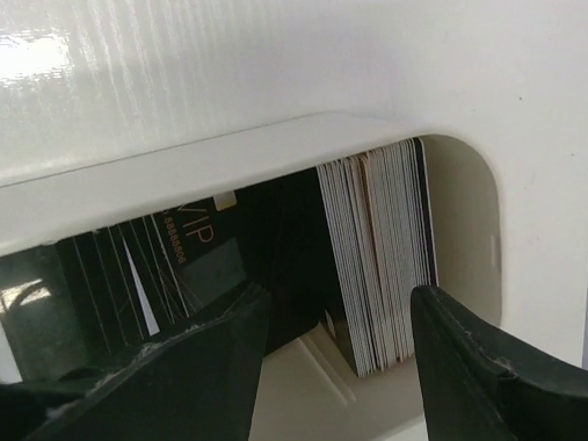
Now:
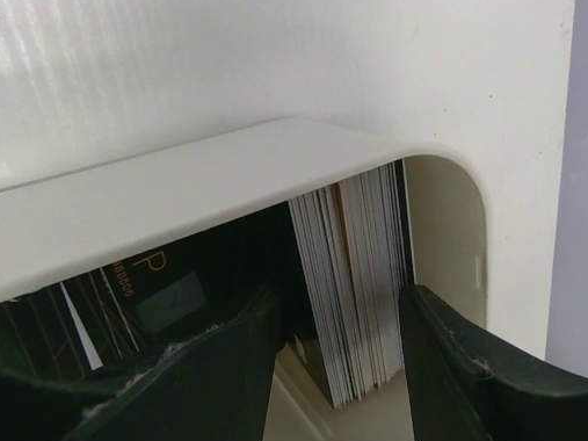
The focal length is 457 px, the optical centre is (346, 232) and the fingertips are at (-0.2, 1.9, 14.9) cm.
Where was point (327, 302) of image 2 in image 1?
[352, 274]
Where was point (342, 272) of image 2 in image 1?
[366, 243]
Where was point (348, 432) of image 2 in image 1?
[370, 397]
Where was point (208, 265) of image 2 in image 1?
[247, 234]
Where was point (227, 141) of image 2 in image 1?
[271, 130]
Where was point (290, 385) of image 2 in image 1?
[317, 354]
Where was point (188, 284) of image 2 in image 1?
[231, 254]
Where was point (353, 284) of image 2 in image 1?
[376, 257]
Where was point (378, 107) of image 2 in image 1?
[409, 105]
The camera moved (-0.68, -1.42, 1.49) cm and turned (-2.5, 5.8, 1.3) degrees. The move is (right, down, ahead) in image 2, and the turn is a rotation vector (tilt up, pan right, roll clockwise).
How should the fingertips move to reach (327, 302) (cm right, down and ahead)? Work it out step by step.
In image 1: (352, 274)
Lens distortion: small
With the camera's turn undone = (352, 274) rotated by (2.5, -5.8, -1.3) degrees = (306, 254)
Shift in y = 254 - 302 = -48 px
Pixels from centre = 254 - 232 = 22 px
Depth = (focal length · move down - pixels from centre · move ahead) / shift = (457 · (-1.42) - 22 · 1.49) / (-48) = (-648.94 - 32.78) / (-48) = -681.72 / (-48) = 14.2 cm
Right of the camera = (x - centre x) · depth / focal length = (327 - 346) · 14.2 / 457 = -0.6 cm
Down from the camera = (y - centre y) · depth / focal length = (302 - 232) · 14.2 / 457 = 2.2 cm
From the fingertips = (right, down, depth) - fingertips = (-0.6, 2.2, 14.2) - (-0.2, 1.9, 14.9) = (-0.4, 0.3, -0.7) cm
Would the fingertips close on that exact spot? yes
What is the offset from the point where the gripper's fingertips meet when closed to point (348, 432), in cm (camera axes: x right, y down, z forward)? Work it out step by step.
In image 1: (370, 397)
Lens distortion: small
With the camera's turn undone = (370, 397) rotated by (2.5, -5.8, -1.3) degrees = (327, 375)
Shift in y = 375 - 432 = -57 px
Pixels from centre = 375 - 232 = 143 px
Depth = (focal length · move down - pixels from centre · move ahead) / shift = (457 · (-1.42) - 143 · 1.49) / (-57) = (-648.94 - 213.07) / (-57) = -862.01 / (-57) = 15.1 cm
Right of the camera = (x - centre x) · depth / focal length = (348 - 346) · 15.1 / 457 = 0.1 cm
Down from the camera = (y - centre y) · depth / focal length = (432 - 232) · 15.1 / 457 = 6.6 cm
From the fingertips = (right, down, depth) - fingertips = (0.1, 6.6, 15.1) - (-0.2, 1.9, 14.9) = (0.3, 4.7, 0.2) cm
Would the fingertips close on that exact spot? no
